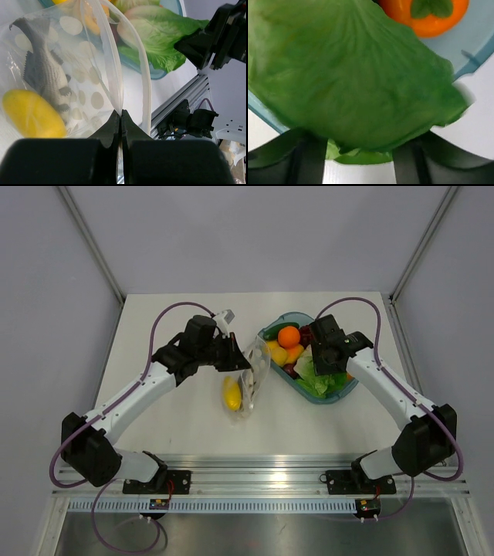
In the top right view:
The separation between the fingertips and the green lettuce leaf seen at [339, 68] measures 5 cm.
